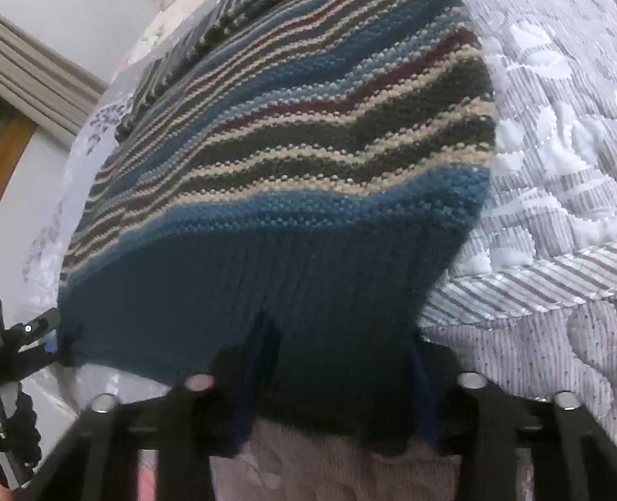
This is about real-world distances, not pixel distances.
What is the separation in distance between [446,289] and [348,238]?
0.135 feet

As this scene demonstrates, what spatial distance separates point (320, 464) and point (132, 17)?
7.674ft

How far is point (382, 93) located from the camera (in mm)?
137

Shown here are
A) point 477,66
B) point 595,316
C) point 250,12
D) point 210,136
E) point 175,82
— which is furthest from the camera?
point 175,82

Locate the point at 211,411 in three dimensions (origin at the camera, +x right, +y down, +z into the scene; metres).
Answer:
(-0.026, 0.042, 0.077)

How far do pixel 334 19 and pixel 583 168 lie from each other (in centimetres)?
18.2

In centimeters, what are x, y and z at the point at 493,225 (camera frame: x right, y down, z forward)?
(6.4, -0.8, 10.3)

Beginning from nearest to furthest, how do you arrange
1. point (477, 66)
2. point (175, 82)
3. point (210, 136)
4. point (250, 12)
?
point (477, 66) → point (210, 136) → point (250, 12) → point (175, 82)

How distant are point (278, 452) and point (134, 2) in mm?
2442

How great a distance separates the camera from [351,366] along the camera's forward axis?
0.11 metres

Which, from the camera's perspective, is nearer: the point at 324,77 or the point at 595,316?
the point at 595,316

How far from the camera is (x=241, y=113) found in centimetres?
20.6

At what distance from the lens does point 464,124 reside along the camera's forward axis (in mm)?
101

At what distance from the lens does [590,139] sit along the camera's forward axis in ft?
0.26

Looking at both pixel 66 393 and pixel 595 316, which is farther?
pixel 66 393

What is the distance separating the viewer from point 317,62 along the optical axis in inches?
6.99

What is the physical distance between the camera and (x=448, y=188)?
0.10 m

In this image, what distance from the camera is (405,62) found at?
129 mm

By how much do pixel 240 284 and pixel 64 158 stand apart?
1.57 m

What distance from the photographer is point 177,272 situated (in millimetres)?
189

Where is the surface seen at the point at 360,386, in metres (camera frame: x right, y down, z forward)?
(0.017, 0.048, 0.109)

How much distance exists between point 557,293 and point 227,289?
142mm

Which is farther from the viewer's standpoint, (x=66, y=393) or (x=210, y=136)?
(x=66, y=393)
